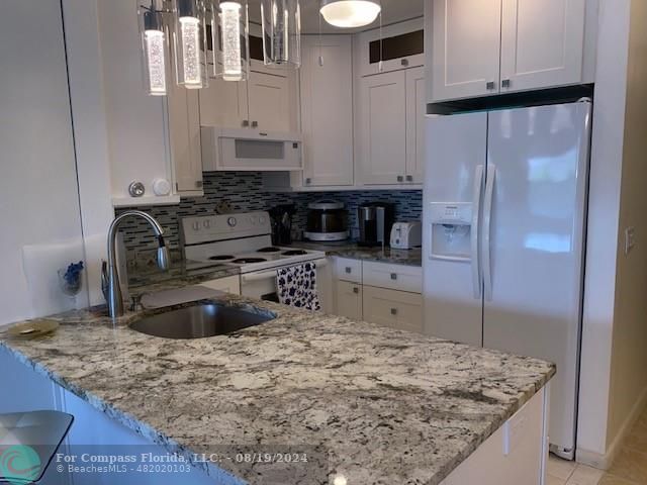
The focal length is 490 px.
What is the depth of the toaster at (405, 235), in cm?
346.5
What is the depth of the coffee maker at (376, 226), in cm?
367.8
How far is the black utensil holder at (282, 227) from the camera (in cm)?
382.6
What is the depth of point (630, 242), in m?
2.289
